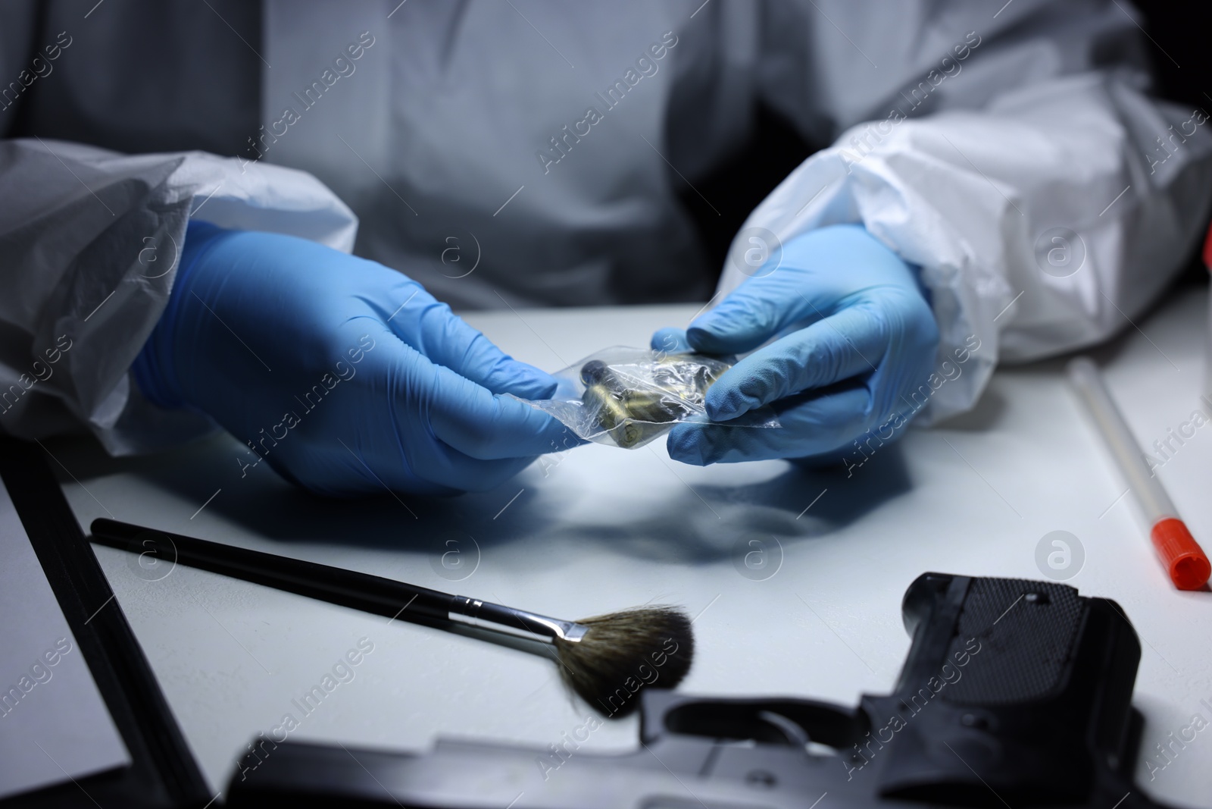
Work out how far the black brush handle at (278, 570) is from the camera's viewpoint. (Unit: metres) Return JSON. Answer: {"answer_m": 0.364}
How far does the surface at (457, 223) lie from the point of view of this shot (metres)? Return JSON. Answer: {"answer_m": 0.556}
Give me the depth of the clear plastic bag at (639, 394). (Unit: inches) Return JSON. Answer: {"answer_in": 14.9}
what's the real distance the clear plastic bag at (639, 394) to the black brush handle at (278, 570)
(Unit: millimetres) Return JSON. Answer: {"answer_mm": 118}
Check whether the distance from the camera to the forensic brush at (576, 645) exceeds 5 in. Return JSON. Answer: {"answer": true}
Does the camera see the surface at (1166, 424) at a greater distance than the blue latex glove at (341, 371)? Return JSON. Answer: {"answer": true}
